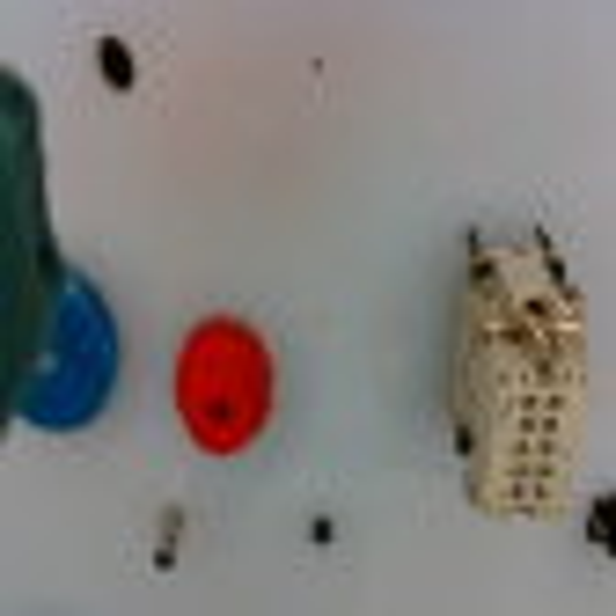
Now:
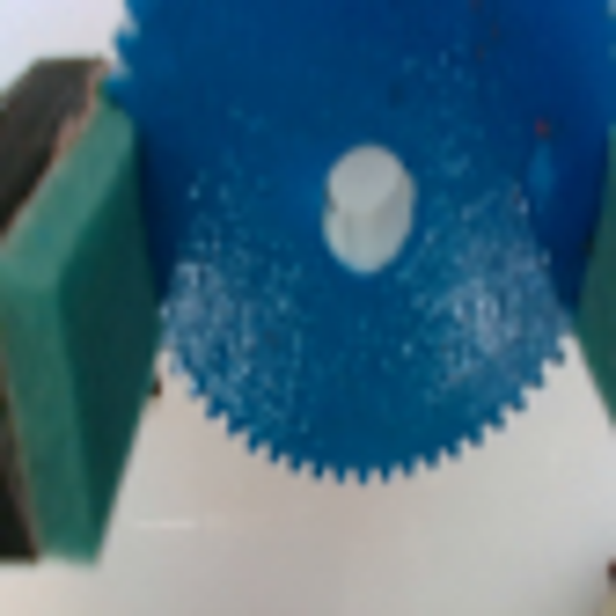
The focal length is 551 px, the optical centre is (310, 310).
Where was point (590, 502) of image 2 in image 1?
out of view
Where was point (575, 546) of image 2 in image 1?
out of view
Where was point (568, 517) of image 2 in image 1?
out of view
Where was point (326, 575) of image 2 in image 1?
out of view
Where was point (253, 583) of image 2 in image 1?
out of view
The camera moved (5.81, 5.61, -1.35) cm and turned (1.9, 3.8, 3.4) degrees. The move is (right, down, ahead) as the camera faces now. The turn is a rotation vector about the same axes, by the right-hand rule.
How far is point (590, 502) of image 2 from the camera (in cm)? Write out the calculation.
Same point in image 1: out of view, so can't triangulate
Depth by eye: about 40.7 cm
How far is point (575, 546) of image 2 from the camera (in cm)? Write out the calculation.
Same point in image 1: out of view, so can't triangulate
Depth by eye: about 41.8 cm
